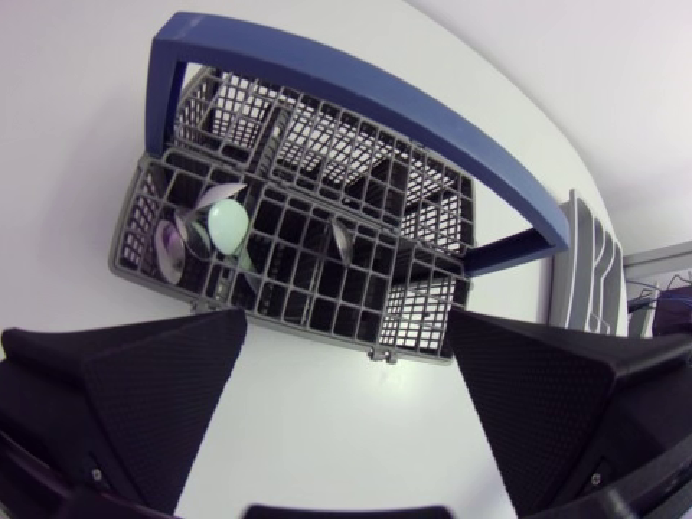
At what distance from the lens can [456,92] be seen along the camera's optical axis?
0.447m

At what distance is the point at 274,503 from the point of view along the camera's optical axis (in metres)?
0.247

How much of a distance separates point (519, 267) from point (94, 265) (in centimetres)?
52.3

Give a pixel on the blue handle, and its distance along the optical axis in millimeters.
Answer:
(361, 101), 88 millimeters

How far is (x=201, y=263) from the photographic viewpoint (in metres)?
0.151

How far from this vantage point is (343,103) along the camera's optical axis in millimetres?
90

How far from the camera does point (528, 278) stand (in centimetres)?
44.8

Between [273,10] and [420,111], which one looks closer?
[420,111]

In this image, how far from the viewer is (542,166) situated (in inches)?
20.93

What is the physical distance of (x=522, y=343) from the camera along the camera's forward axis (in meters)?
0.065

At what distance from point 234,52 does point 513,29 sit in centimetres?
62.7

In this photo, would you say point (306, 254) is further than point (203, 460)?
No

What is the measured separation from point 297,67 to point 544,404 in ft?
0.345

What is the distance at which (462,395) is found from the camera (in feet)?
1.178

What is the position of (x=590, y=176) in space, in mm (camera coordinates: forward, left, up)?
(662, -643, 204)

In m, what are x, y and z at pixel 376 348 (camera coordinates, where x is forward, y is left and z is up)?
(0.183, -0.018, -0.051)

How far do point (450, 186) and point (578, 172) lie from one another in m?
0.628

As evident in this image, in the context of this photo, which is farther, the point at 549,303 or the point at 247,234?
the point at 549,303
